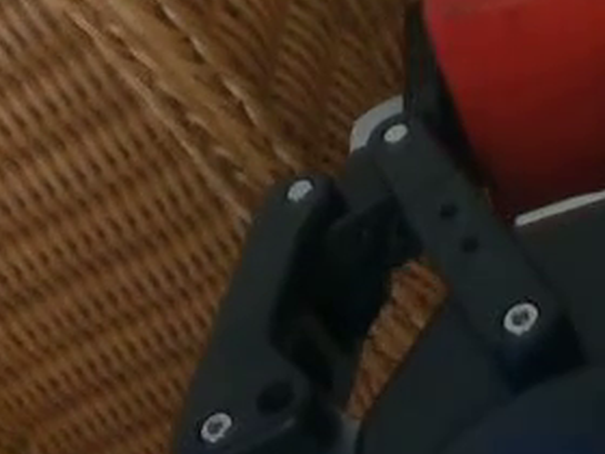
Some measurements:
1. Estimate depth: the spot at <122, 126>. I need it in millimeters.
~407 millimeters
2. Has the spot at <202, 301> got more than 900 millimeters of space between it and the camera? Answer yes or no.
No
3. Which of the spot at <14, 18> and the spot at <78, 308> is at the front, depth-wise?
The spot at <14, 18>
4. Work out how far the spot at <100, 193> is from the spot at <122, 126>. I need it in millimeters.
~28 millimeters
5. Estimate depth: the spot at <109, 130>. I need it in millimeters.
~408 millimeters
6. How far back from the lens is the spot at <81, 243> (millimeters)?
~437 millimeters
